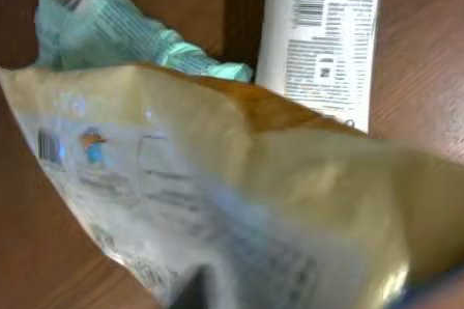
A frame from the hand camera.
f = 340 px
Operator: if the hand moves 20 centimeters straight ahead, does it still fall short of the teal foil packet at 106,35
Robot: Nope
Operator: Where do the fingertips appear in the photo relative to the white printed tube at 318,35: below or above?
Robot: The fingertips appear below the white printed tube at 318,35 in the photo.
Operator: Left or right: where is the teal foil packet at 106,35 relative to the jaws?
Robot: Left!
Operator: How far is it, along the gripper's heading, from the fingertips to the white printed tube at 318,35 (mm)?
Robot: About 86 millimeters, forward only.
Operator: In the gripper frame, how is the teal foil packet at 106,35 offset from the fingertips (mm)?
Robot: Move the gripper 77 millimeters to the left, 56 millimeters up and 119 millimeters forward.
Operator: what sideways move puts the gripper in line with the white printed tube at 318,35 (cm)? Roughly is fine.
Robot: Best guess: 3 centimeters to the right.
